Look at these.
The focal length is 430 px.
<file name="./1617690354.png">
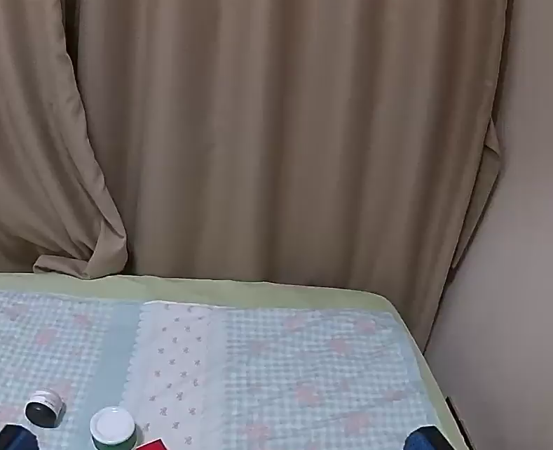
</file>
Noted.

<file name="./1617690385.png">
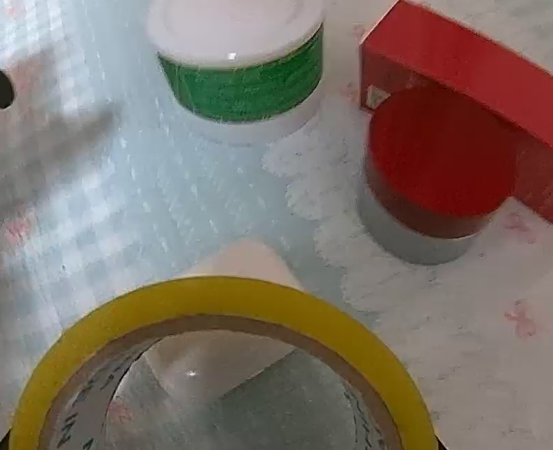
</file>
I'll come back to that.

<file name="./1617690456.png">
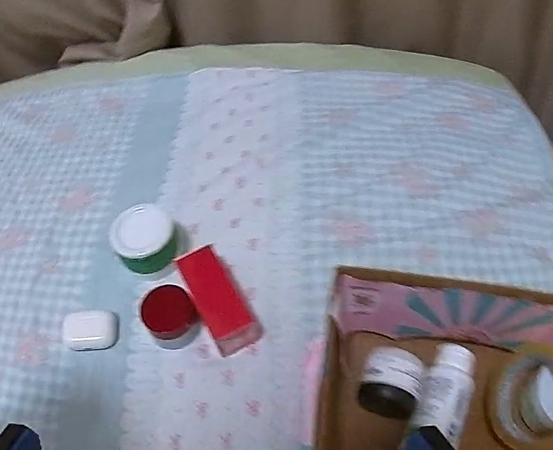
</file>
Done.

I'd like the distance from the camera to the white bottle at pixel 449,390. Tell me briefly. Somewhere near 32 centimetres.
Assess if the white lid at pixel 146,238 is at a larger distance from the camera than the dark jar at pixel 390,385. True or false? True
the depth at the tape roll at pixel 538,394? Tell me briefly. Depth: 32 centimetres.
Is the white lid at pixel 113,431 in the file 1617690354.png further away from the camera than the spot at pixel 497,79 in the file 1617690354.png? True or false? False
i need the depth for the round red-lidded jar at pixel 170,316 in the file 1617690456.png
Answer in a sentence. That's 39 centimetres.
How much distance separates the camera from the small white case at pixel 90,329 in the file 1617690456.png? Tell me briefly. 41 centimetres from the camera.
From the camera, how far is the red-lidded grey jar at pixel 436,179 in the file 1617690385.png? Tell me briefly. Around 13 centimetres.
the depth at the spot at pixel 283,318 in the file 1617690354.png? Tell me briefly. 89 centimetres or so.
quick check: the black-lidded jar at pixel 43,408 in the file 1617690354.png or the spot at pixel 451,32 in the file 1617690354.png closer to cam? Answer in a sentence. It looks like the black-lidded jar at pixel 43,408 in the file 1617690354.png is nearer.
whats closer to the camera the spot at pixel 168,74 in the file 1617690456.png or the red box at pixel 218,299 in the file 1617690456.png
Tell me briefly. Closer: the red box at pixel 218,299 in the file 1617690456.png
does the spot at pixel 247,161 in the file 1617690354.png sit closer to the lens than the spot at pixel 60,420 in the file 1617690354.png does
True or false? False
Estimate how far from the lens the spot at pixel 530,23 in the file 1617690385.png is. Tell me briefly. About 20 centimetres.
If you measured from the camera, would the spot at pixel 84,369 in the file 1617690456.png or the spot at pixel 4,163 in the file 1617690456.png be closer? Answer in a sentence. The spot at pixel 84,369 in the file 1617690456.png is closer to the camera.
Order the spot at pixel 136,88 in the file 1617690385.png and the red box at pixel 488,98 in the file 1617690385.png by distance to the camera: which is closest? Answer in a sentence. It's the red box at pixel 488,98 in the file 1617690385.png.
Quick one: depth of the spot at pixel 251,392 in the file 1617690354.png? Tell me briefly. Estimated at 70 centimetres.
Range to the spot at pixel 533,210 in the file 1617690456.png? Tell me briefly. Around 49 centimetres.
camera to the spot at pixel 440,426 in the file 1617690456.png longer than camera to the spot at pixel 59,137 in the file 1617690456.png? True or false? False
